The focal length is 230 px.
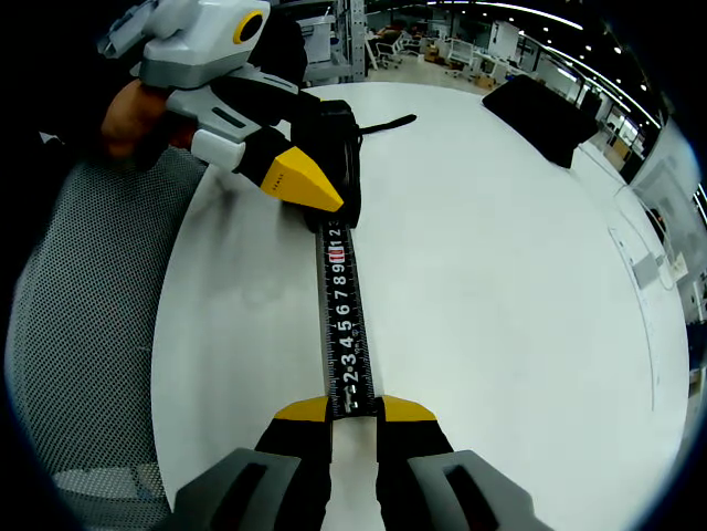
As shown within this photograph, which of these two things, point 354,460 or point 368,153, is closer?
point 354,460

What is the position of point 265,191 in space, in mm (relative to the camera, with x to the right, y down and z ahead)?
(-54, -54, 128)

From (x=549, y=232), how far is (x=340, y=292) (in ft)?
0.735

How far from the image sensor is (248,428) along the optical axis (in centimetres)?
11.5

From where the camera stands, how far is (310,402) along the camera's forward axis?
9.3cm

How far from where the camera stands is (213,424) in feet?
0.376

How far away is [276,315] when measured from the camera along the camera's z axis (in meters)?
0.149

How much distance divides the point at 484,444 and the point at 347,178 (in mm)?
200

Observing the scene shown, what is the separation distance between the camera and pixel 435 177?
206 mm

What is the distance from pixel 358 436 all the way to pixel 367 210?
0.540ft

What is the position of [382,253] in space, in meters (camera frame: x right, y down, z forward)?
(0.020, -0.019, 0.168)

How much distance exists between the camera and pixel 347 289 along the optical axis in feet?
0.438

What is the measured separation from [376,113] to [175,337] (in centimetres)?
36.1

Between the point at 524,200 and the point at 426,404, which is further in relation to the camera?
the point at 524,200

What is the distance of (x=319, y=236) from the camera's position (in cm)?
16.5

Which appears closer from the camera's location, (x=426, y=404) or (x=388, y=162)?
(x=426, y=404)

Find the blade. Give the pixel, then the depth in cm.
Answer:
[339, 321], 12.3 cm

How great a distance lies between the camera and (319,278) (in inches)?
5.96
